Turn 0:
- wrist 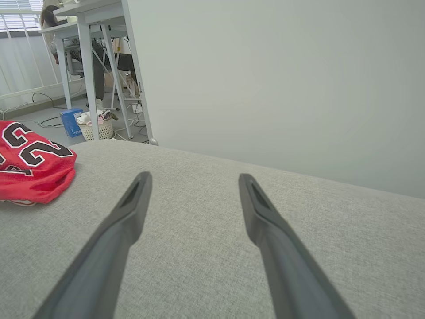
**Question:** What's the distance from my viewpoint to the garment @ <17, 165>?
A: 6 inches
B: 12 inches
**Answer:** B

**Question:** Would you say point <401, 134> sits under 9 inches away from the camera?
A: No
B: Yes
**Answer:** A

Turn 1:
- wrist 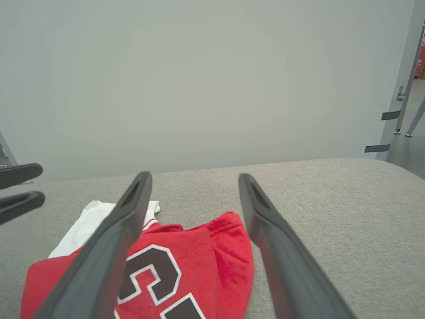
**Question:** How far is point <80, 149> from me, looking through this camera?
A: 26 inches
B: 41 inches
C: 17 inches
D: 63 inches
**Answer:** A

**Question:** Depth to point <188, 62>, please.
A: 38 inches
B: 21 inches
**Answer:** B

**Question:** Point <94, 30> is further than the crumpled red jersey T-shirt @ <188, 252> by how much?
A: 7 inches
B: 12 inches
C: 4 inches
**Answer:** B

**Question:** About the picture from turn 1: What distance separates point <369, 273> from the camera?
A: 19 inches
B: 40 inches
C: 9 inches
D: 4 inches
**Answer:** C

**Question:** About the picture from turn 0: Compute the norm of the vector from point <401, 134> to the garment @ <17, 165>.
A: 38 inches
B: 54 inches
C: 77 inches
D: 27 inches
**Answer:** D

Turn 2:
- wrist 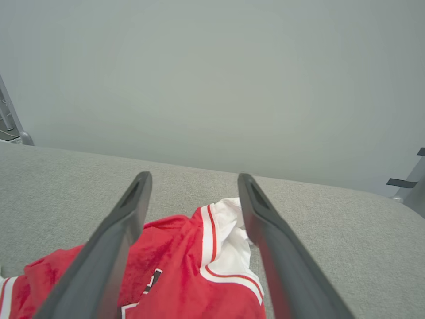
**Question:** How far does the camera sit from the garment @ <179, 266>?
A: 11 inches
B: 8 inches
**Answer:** B

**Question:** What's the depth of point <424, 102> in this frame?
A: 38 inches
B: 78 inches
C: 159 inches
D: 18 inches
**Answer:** D

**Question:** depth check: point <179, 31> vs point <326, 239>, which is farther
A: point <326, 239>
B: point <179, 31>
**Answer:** B

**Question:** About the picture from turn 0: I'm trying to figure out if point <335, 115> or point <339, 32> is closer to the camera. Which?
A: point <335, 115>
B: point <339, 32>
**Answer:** B

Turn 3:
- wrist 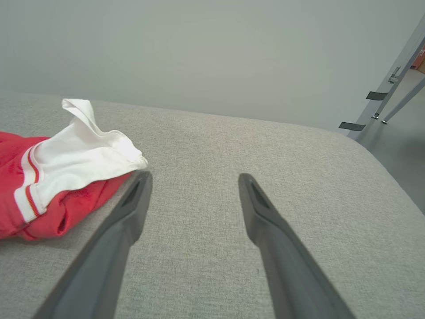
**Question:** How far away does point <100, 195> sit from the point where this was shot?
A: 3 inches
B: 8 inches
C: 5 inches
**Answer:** B

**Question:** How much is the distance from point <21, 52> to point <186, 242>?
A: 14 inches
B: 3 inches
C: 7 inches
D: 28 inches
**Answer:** D

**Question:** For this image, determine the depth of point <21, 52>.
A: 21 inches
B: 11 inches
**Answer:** A

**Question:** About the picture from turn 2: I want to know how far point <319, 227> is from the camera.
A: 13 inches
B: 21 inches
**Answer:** A

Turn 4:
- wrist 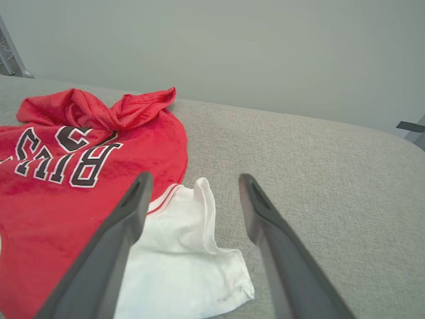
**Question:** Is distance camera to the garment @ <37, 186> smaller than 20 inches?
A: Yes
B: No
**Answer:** A

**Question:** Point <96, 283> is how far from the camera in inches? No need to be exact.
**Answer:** 2 inches.

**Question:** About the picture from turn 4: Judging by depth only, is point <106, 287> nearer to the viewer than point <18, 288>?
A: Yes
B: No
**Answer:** A

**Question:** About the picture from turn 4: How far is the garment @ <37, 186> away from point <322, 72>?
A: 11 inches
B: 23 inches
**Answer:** B

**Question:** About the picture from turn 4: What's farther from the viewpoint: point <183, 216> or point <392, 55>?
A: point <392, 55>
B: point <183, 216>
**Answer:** A

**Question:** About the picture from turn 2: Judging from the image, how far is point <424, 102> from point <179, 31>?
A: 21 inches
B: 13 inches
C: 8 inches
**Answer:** A

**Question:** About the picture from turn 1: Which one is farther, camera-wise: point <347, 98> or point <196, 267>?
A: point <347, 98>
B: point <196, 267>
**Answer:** A

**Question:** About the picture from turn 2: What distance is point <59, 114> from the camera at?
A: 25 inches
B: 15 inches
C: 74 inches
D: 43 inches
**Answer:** A

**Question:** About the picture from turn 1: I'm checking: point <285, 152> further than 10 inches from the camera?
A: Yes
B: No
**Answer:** A

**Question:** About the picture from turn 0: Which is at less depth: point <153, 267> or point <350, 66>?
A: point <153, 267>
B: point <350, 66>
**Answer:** A

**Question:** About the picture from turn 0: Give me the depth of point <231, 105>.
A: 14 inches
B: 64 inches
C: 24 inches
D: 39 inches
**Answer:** C

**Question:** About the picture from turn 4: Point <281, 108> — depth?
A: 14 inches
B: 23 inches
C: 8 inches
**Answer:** B

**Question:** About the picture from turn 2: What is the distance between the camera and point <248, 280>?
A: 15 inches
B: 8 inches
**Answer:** B

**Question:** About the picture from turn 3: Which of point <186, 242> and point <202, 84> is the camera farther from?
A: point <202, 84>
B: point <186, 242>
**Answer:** A

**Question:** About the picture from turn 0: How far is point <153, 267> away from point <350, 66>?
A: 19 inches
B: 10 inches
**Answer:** A

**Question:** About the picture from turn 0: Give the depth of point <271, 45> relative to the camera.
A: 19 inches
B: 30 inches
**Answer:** A

